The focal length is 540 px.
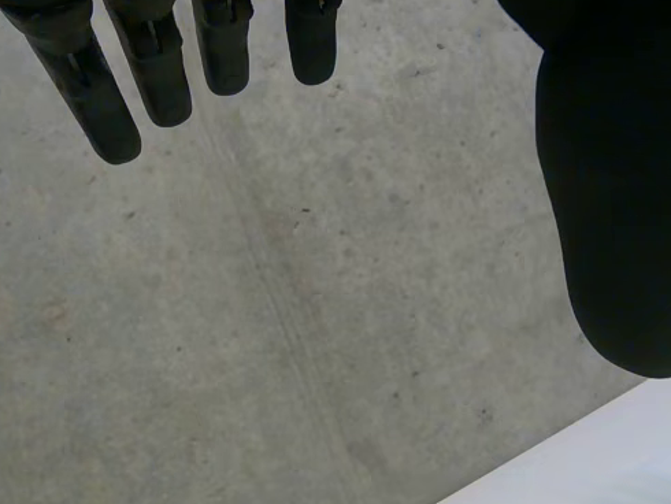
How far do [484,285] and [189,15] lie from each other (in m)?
0.543

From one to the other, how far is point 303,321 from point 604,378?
1.583ft

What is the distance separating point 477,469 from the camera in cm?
72.9

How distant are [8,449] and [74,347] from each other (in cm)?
12.7

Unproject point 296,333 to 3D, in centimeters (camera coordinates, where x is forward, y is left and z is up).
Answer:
(68.4, 5.0, -10.5)

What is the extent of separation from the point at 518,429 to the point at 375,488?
0.228m

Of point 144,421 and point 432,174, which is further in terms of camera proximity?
point 432,174

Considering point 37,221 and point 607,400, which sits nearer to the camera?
point 37,221

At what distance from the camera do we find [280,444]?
2.149 ft

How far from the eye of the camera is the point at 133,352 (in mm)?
621

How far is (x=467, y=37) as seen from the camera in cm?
83.9

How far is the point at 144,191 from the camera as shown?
0.655m

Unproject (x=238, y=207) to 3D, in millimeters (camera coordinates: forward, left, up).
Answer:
(688, 123, 56)

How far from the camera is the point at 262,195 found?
2.297 feet

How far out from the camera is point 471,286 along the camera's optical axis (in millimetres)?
771

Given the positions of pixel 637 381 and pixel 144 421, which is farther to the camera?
pixel 637 381

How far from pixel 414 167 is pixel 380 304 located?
0.670 ft

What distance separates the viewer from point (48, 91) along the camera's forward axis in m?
0.640

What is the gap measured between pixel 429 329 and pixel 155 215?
0.390 metres

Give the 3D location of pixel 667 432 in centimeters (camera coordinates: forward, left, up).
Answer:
(64.9, -40.7, -22.1)

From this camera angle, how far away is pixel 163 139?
26.49 inches
